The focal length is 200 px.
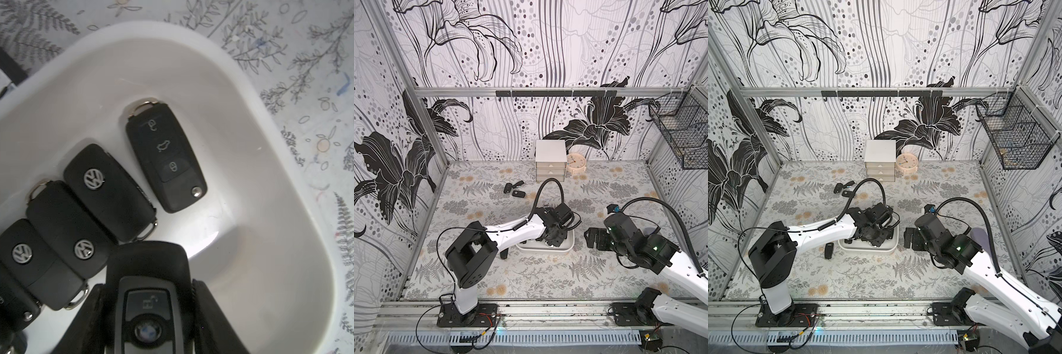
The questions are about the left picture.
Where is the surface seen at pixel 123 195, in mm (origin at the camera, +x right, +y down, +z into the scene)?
(-34, 11, 122)

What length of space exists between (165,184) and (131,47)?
72 mm

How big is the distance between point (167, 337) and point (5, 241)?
11.7 cm

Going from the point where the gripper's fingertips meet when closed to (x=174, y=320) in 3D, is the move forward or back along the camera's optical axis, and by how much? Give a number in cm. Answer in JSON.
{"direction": "back", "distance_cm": 2.0}

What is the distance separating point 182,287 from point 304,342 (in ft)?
0.22

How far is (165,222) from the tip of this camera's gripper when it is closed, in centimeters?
5.4

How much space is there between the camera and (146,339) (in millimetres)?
71

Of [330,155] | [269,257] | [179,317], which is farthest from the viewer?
[330,155]

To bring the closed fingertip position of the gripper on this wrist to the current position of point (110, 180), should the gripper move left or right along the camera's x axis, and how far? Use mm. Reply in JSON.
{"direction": "left", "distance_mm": 27}

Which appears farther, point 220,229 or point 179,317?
point 220,229

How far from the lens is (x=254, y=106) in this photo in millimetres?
82

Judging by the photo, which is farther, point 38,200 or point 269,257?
point 269,257

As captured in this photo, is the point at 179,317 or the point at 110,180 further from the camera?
the point at 110,180

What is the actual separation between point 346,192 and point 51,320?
0.783 ft

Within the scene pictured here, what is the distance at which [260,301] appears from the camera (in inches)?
5.03

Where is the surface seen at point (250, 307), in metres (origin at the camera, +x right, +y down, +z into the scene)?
(0.043, 0.074, 0.130)

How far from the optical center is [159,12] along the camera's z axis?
0.437 feet

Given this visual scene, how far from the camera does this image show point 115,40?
71 mm

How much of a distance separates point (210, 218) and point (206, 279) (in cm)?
4.2

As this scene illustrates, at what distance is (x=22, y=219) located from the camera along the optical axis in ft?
0.38

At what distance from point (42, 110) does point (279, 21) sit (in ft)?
0.52

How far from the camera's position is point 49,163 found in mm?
130

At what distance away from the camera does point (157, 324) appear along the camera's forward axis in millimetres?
72

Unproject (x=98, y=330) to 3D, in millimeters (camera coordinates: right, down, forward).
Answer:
(-26, 48, 62)

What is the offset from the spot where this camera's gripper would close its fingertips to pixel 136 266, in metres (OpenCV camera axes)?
(-0.002, -0.017, -0.013)

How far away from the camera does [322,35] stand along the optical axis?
152 mm

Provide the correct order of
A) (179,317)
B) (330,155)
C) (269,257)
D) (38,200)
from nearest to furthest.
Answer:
(179,317) < (38,200) < (269,257) < (330,155)
